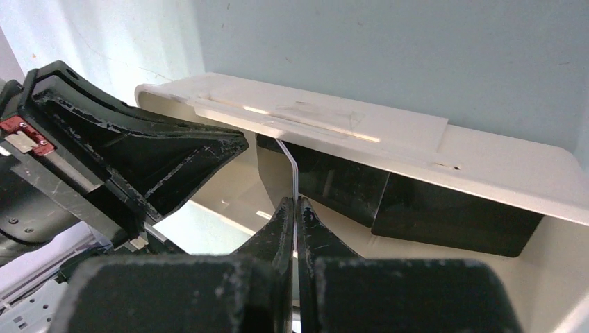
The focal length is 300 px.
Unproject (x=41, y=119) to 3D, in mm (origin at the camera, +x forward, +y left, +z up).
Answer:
(132, 114, 22)

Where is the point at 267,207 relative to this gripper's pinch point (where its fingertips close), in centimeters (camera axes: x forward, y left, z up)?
(8.1, 2.2, -1.4)

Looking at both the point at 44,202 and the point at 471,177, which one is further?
the point at 44,202

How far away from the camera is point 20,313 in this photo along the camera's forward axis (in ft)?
1.280

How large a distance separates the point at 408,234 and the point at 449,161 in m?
0.073

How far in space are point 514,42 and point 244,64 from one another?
0.539 feet

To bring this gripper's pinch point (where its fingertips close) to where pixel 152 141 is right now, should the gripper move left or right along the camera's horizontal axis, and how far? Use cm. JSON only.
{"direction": "left", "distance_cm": 8.1}

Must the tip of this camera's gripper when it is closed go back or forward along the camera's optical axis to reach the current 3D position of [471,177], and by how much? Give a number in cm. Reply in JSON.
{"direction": "back", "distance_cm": 3.9}

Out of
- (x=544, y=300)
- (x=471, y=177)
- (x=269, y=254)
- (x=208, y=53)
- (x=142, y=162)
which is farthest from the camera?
(x=208, y=53)

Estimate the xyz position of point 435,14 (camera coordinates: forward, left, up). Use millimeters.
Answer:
(142, -67, 74)

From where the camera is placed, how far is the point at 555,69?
0.129 m

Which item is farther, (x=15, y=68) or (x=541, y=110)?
(x=15, y=68)

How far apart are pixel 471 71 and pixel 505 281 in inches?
4.74

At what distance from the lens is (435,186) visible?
0.161 m

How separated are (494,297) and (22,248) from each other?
0.713 feet

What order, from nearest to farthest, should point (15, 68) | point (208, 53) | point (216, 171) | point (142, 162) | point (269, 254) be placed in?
point (269, 254), point (142, 162), point (216, 171), point (208, 53), point (15, 68)

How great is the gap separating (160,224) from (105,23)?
30.8 cm

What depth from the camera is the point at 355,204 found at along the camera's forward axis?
0.180 metres

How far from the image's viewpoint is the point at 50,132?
0.438 feet

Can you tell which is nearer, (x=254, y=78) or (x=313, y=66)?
(x=313, y=66)

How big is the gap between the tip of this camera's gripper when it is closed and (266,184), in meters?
0.089

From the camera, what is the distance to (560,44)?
0.406 ft

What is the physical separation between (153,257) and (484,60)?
162 millimetres

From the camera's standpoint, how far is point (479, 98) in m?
0.149

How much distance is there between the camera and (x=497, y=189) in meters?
0.104

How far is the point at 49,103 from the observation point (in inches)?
5.32

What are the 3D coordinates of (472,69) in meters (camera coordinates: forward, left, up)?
(0.145, -0.086, 0.048)
